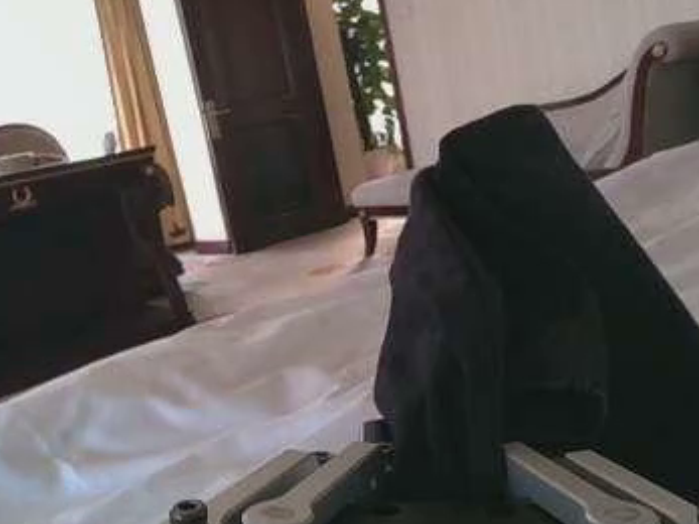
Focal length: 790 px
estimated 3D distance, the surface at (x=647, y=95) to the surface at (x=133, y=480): 2.77 m
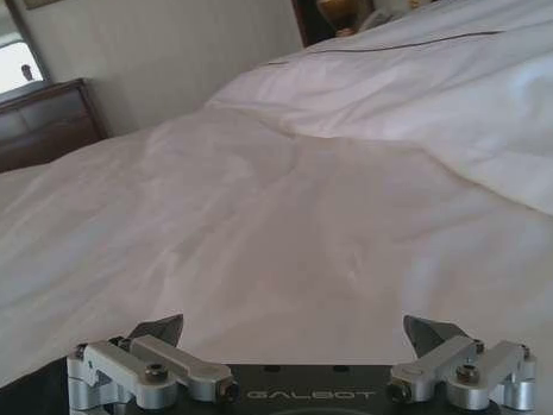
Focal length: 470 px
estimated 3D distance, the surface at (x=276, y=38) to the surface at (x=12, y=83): 1.85 m
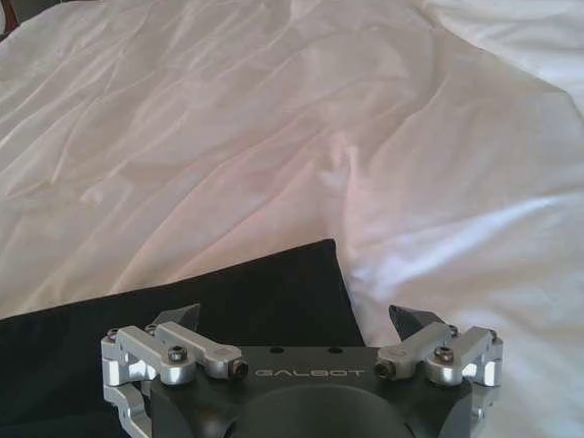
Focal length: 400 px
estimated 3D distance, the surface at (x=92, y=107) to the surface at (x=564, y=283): 0.69 m
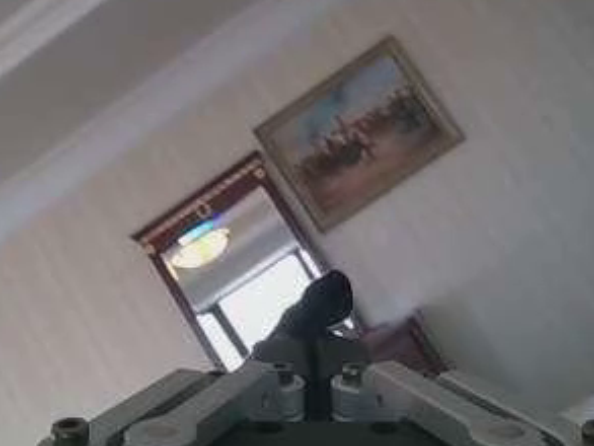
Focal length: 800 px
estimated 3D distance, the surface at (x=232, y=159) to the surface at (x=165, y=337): 0.91 m
